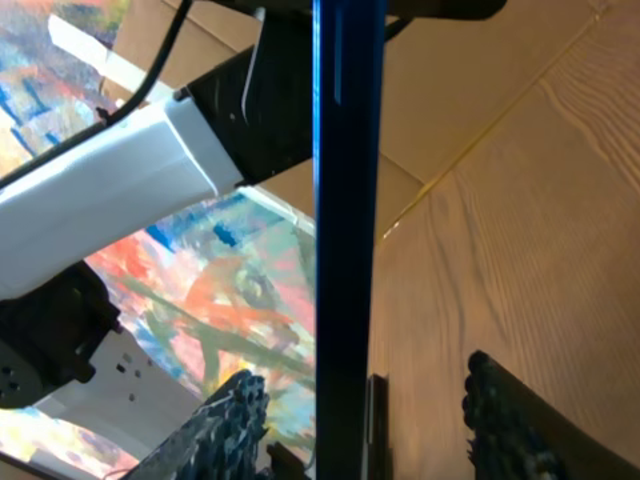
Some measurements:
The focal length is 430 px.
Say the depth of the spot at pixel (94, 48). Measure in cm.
77.0

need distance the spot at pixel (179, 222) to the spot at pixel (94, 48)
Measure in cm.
36.2

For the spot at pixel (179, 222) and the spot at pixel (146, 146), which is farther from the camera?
spot at pixel (179, 222)

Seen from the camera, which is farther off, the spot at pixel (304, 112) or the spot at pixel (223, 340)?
spot at pixel (223, 340)

